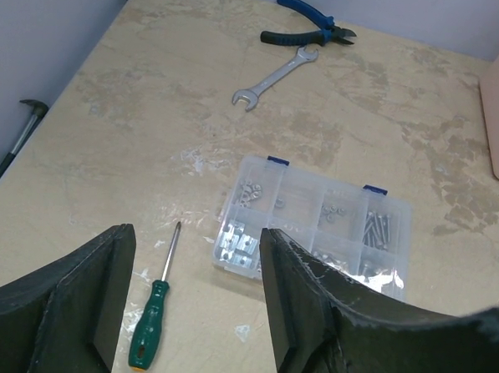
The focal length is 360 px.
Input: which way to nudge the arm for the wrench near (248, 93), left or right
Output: right
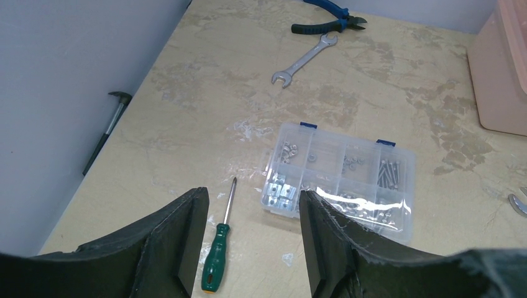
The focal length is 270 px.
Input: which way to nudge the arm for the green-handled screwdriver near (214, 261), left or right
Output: left
